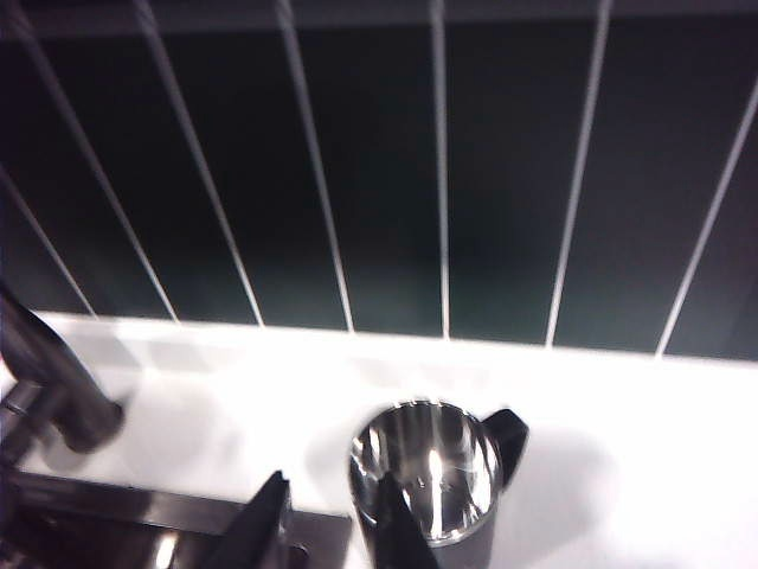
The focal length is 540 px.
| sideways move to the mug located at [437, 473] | Right 0.04 m |
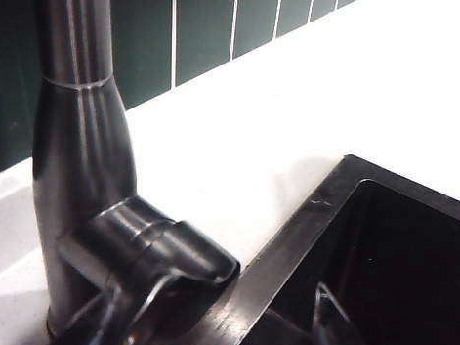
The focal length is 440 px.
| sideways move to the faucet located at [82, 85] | Left 0.06 m |
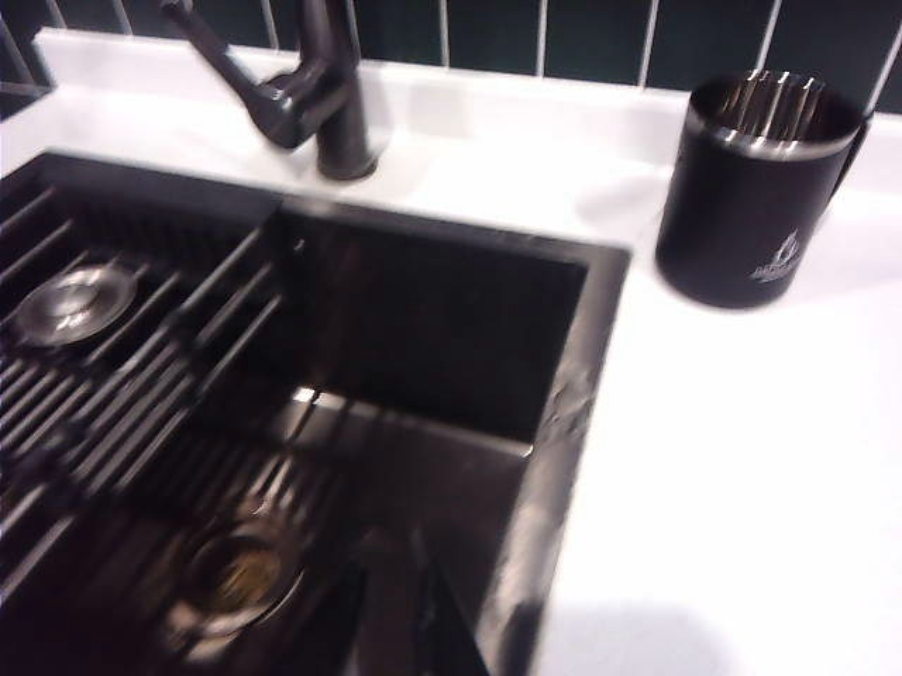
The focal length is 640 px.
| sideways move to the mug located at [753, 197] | Right 0.15 m |
